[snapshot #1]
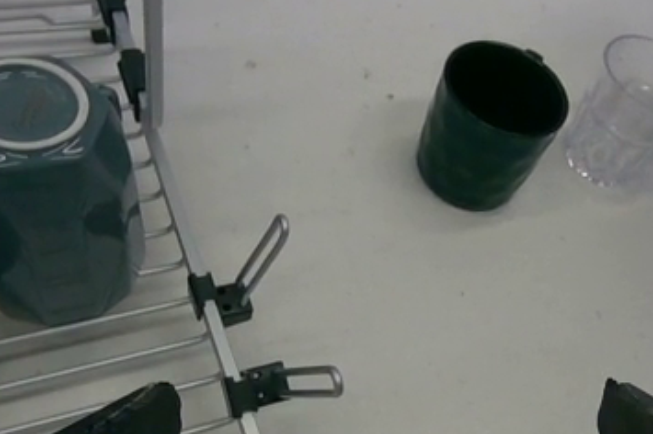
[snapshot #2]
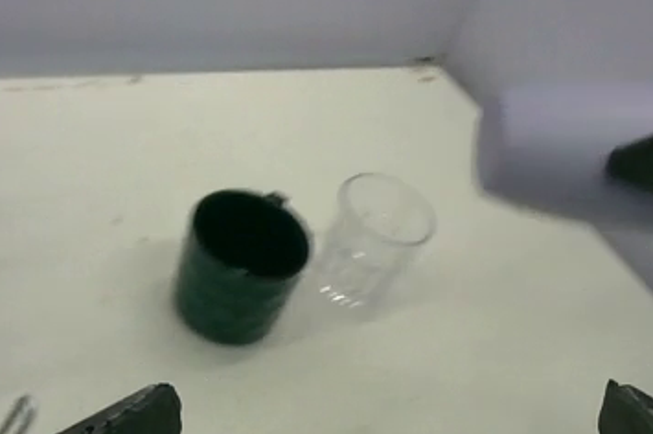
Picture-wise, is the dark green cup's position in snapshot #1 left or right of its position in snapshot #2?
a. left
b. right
b
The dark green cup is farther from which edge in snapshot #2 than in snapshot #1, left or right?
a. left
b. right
b
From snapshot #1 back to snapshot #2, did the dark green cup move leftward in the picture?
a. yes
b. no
a
